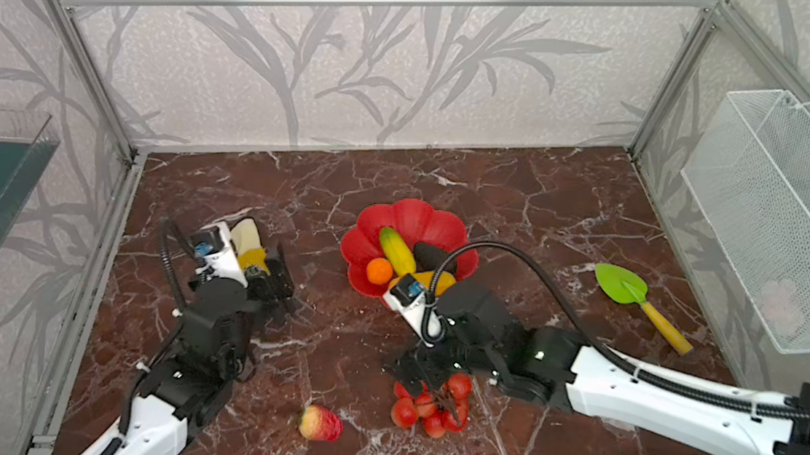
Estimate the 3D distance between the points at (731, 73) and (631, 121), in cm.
25.6
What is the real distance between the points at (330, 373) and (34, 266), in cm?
55.0
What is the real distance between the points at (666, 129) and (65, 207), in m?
1.266
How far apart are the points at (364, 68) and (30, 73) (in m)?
0.613
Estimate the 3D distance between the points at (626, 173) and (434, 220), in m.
0.480
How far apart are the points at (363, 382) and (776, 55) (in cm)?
85.8
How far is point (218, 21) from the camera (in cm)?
102.5
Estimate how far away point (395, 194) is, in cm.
116.6
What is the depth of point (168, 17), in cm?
101.7
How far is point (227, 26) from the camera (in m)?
1.032
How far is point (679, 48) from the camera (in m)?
1.077
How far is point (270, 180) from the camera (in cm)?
119.4
